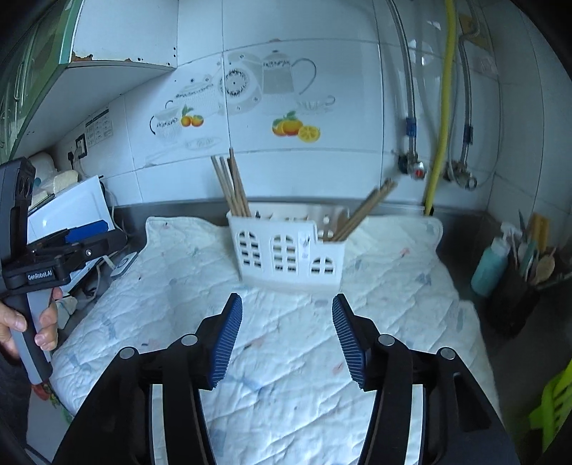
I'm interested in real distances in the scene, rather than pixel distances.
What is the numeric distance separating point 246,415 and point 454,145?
0.603 metres

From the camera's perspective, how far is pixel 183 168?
1.628 ft

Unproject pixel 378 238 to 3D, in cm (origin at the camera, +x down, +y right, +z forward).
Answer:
(-1.0, 20.9, 46.2)

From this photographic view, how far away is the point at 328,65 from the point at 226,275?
1.577ft

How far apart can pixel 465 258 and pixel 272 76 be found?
63.2cm

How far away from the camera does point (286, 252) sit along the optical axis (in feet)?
1.152

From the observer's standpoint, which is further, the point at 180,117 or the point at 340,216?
the point at 180,117

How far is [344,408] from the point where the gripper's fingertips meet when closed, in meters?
0.192

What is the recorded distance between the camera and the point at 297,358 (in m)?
0.276

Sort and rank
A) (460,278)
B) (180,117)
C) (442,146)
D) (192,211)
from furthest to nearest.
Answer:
(192,211), (180,117), (460,278), (442,146)

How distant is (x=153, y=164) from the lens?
50.0cm

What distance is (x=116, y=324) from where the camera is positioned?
0.313 metres

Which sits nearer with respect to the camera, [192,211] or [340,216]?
[340,216]

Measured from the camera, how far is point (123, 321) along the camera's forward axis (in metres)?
0.322

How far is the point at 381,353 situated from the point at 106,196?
83.2 centimetres

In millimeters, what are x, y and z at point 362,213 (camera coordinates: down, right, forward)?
(-39, 99, 269)

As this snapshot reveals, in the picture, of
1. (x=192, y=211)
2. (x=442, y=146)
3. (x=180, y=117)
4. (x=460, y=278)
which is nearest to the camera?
(x=442, y=146)

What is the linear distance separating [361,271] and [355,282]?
1.53 inches

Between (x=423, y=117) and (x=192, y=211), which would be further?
(x=192, y=211)

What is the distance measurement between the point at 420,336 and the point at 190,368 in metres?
0.337

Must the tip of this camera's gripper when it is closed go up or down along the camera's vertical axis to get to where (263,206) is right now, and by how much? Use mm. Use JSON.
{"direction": "up", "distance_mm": 103}

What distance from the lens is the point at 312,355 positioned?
10.94 inches

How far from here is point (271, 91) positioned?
0.373 meters

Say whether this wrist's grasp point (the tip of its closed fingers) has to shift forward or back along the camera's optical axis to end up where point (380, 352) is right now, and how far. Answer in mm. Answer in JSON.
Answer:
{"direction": "back", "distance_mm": 59}

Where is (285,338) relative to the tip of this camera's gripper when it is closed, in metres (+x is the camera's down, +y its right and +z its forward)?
(0.105, -0.001, 0.176)

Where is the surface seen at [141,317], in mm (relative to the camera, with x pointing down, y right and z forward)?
(141, -273, 336)

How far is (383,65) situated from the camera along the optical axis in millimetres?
299
